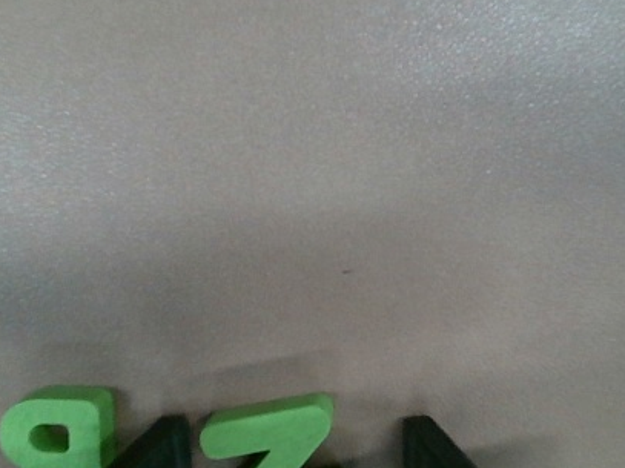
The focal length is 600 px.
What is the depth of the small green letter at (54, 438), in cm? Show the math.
Actual span ≈ 2.6 cm
Opposite edges: (3, 452), (115, 423)
Span in pixels = √((115 - 3)² + (452 - 423)²) = 116 px
Depth = focal length · actual span / span in pixels = 600 · 2.6 / 116 = 13.4 cm
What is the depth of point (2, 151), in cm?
14.3
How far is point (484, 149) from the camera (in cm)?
14.0
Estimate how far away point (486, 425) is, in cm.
14.6
